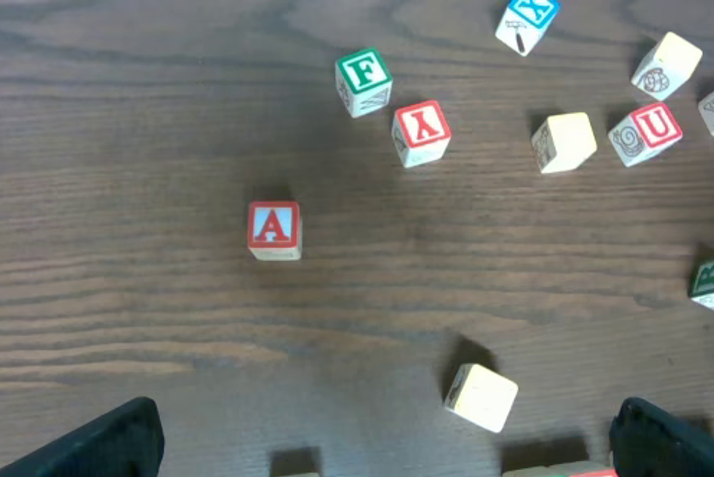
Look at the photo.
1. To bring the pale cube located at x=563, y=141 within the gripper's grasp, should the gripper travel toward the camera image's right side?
yes
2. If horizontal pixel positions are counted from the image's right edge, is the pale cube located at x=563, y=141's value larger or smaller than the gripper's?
smaller
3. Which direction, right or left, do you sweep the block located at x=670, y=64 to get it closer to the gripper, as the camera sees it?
left
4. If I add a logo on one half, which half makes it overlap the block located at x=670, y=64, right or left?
right
